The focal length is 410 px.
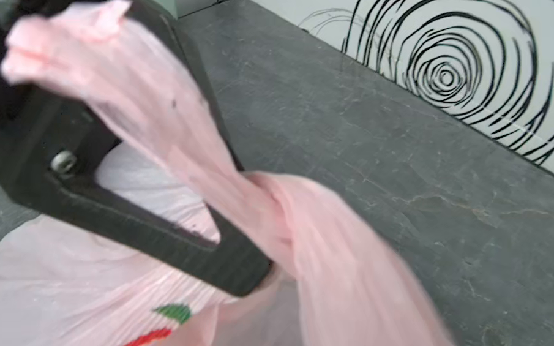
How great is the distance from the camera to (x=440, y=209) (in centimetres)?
48.7

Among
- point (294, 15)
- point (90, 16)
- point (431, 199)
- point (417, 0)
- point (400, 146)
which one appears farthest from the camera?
point (294, 15)

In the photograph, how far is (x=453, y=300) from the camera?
0.416 m

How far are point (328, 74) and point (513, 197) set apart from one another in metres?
0.266

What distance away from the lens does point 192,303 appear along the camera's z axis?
12.5 cm

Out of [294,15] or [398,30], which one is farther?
[294,15]

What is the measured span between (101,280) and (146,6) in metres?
0.087

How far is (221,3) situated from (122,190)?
693mm

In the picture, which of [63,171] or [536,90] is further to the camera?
[536,90]

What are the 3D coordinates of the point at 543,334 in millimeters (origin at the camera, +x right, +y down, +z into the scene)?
(215, 125, 410)

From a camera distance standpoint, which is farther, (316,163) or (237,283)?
(316,163)

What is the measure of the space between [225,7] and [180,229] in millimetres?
691

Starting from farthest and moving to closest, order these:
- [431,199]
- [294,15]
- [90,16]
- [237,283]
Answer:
[294,15]
[431,199]
[237,283]
[90,16]

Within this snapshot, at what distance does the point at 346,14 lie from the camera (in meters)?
0.695

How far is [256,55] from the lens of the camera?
64.6 cm

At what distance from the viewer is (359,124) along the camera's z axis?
0.564 m

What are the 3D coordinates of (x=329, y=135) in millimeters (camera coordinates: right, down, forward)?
(58, -46, 541)

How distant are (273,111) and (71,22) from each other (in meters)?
0.475

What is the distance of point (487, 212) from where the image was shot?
1.621 feet

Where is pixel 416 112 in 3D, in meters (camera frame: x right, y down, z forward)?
(0.175, -0.076, 0.595)

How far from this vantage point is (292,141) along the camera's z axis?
1.722ft

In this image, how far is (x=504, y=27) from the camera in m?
0.563

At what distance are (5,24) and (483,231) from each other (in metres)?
0.481
